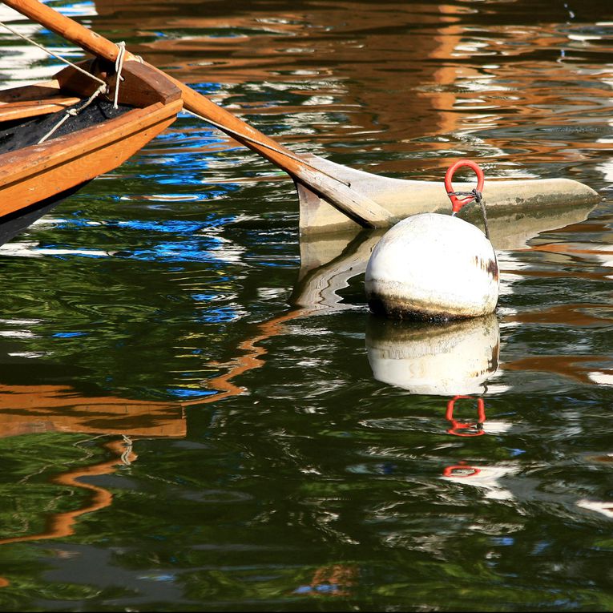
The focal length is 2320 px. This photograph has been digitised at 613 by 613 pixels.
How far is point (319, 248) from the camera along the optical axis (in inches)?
647

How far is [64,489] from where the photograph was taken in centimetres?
848

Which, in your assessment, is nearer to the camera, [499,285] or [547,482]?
[547,482]

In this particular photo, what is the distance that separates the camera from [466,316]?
40.9ft

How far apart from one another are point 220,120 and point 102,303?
2391mm

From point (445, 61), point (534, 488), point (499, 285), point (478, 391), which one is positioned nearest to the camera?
point (534, 488)

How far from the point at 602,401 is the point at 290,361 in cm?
185

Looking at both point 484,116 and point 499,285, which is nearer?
point 499,285

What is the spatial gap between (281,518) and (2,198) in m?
4.50

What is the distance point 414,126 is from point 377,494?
1670 cm

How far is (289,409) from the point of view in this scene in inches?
394

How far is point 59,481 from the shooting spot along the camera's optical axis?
28.3 ft

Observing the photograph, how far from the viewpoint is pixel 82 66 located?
15.7m

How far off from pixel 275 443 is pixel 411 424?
0.66 m

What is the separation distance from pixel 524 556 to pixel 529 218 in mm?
10719

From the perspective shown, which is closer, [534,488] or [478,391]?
[534,488]

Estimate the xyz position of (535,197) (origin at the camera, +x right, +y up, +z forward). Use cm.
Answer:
(181, 86, 1830)

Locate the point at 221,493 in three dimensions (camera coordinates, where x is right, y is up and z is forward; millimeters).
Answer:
(-306, -673, 8375)

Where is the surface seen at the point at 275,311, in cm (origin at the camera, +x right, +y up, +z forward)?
(-18, -3, 1320)

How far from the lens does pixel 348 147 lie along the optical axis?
22641 millimetres

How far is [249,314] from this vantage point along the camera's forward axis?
42.7 feet

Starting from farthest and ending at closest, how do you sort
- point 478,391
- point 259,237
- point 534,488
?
point 259,237
point 478,391
point 534,488

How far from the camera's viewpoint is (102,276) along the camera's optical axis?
575 inches
